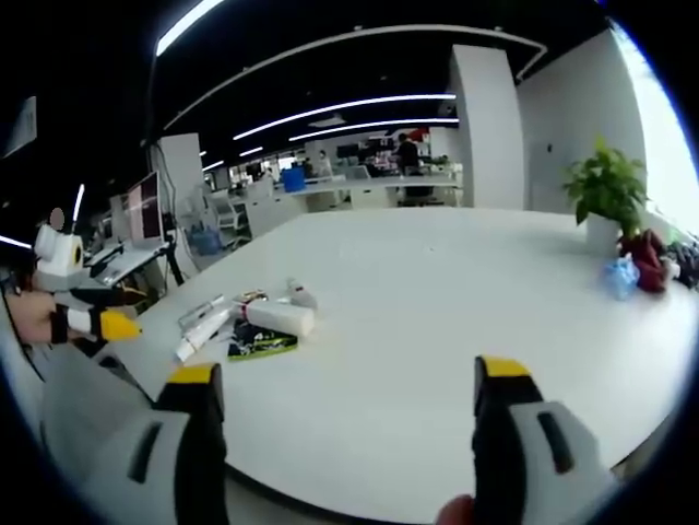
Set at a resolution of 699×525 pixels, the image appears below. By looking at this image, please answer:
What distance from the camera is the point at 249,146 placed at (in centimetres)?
493.6

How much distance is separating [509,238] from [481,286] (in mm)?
337

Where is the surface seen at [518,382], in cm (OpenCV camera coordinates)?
(7.2, 5.1, 6.6)

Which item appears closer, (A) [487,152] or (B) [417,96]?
(A) [487,152]

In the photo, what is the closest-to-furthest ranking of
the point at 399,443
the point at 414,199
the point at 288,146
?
1. the point at 399,443
2. the point at 414,199
3. the point at 288,146

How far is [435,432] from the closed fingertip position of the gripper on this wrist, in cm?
14.4

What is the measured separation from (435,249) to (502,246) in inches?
8.33

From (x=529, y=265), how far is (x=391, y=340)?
1.347ft

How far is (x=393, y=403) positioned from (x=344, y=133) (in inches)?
252.57

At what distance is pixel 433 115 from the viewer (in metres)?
4.81

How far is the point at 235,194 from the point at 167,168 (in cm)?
179.3

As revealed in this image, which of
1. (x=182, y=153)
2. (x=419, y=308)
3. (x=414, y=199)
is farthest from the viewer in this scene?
(x=182, y=153)

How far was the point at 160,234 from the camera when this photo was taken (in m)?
0.54

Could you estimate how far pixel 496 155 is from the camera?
2.00 metres

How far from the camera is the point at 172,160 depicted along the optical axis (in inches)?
127.56

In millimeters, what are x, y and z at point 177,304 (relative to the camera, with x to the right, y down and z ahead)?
(-445, 114, 471)

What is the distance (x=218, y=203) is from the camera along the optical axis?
324.7cm

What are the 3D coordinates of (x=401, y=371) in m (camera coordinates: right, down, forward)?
(0.067, 0.137, 0.255)

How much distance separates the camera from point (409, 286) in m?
0.44

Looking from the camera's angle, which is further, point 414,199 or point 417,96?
point 417,96

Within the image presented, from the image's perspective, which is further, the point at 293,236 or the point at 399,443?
the point at 293,236

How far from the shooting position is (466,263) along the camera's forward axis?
490 millimetres

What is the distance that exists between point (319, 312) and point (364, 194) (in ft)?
7.22

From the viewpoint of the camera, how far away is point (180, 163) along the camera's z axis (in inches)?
135.91

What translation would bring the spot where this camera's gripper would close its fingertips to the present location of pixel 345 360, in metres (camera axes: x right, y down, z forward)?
(-0.014, 0.077, 0.159)

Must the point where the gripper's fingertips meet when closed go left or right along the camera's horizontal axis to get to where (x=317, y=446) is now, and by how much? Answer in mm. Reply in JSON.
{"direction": "left", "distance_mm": 41}

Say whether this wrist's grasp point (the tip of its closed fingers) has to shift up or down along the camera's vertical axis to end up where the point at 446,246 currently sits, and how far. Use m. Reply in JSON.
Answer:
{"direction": "up", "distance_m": 0.096}
